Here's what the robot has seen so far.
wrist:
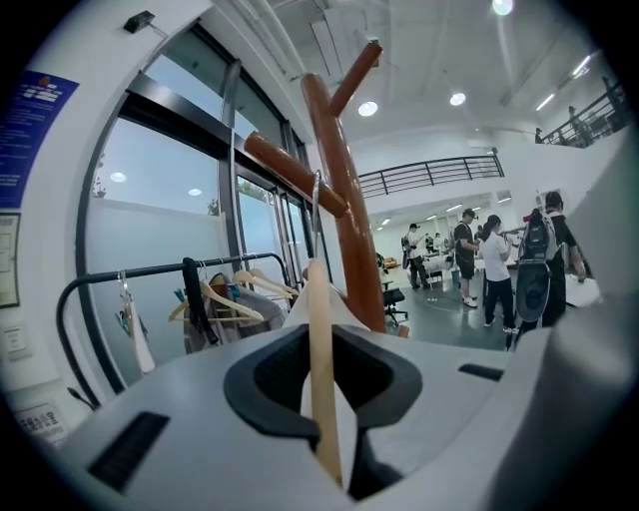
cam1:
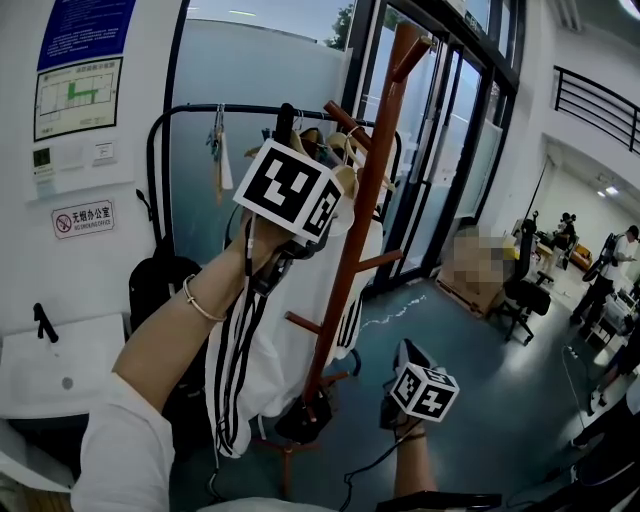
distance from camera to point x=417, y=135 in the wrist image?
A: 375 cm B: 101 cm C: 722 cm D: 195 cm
A
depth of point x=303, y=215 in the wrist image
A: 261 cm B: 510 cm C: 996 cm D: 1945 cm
A
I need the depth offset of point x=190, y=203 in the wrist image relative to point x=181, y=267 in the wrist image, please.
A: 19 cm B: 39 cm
B
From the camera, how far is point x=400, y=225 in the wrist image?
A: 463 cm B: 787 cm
A
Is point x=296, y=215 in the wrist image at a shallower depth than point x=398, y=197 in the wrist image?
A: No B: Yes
B
